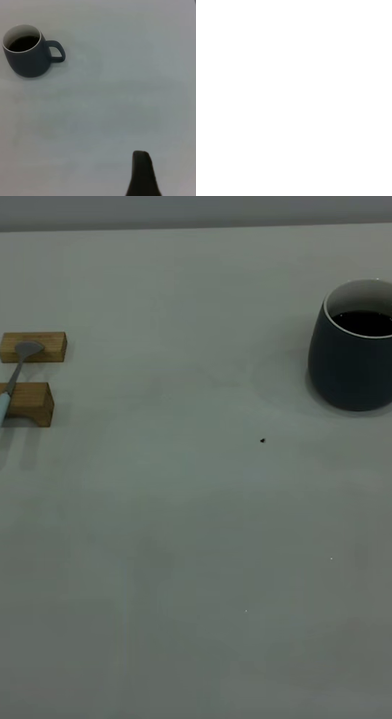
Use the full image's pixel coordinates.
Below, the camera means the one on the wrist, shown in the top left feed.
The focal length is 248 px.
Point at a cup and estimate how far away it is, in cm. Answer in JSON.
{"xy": [25, 53], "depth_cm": 50.9}
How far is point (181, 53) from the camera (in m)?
0.606
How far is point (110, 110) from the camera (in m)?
0.532
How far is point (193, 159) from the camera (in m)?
0.481
